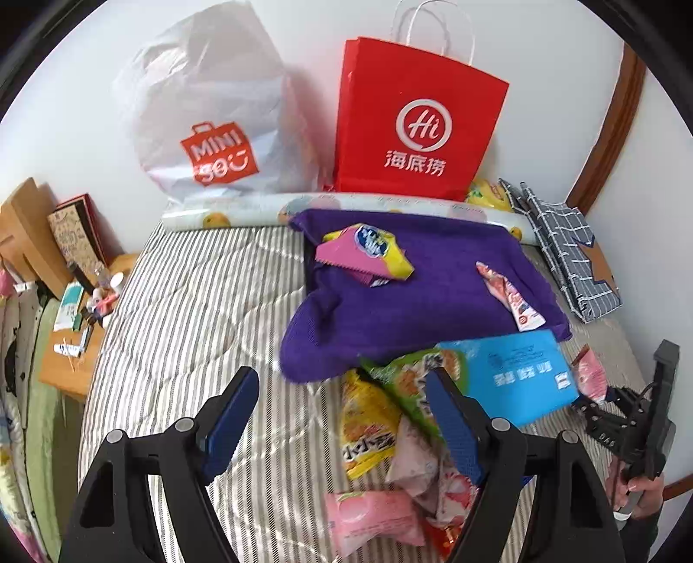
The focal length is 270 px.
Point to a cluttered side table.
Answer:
(74, 325)

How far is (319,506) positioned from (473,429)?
0.158 metres

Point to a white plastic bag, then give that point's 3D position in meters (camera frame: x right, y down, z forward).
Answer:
(208, 117), at (-0.155, -0.213, 0.225)

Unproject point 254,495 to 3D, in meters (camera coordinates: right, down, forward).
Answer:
(-0.068, 0.150, 0.157)

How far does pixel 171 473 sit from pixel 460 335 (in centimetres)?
28.3

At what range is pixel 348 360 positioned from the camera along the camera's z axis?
209 mm

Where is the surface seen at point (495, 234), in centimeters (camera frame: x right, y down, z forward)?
(25.1, -10.8, 37.6)

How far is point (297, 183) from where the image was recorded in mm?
349

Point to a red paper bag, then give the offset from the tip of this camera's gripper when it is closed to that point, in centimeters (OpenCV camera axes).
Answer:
[416,126], offset (10.6, -28.2, 17.8)

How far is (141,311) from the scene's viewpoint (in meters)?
0.246

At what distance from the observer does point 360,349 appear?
21.1 centimetres

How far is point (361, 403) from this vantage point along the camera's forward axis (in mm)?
171

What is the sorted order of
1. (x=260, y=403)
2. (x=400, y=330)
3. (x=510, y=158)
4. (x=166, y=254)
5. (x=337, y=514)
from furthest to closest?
(x=510, y=158) > (x=166, y=254) > (x=400, y=330) > (x=260, y=403) > (x=337, y=514)

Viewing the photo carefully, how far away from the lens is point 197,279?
0.928 ft

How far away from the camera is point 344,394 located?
197 millimetres

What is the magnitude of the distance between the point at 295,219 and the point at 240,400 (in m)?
0.262

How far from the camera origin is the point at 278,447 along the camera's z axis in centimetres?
18.6

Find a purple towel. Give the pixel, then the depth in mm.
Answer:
(433, 286), 312 mm

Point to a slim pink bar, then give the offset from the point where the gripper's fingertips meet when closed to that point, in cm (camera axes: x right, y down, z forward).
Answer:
(509,297), offset (21.3, -3.9, 16.1)

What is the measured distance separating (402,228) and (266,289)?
7.98 inches

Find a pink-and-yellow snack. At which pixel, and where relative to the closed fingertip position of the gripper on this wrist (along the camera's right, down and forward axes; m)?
[368,256], offset (0.027, -0.079, 0.129)

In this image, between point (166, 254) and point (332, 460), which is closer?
point (332, 460)

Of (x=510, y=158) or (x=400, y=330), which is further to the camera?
(x=510, y=158)
